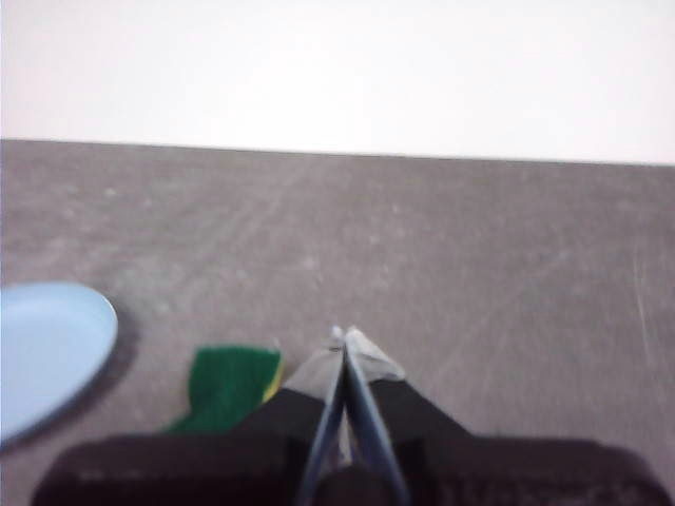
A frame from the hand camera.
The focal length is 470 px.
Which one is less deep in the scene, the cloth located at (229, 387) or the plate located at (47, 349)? The cloth
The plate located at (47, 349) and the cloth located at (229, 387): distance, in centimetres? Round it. About 20 centimetres
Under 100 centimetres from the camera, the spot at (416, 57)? Yes
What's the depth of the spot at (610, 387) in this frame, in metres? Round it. About 0.37 metres
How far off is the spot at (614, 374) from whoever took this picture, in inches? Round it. About 15 inches
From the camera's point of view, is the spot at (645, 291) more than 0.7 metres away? No
